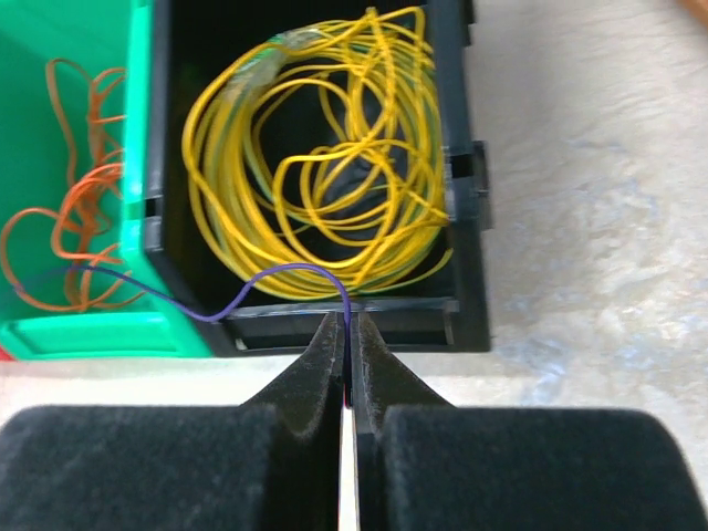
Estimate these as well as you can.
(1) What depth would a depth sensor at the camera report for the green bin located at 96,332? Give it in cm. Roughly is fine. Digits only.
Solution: 22
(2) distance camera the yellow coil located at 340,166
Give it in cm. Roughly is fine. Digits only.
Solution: 20
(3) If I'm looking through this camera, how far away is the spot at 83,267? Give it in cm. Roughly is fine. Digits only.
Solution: 26
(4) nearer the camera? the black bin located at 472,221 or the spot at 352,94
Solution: black bin located at 472,221
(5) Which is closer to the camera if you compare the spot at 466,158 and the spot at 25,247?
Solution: spot at 466,158
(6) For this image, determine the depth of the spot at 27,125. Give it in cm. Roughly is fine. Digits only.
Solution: 25
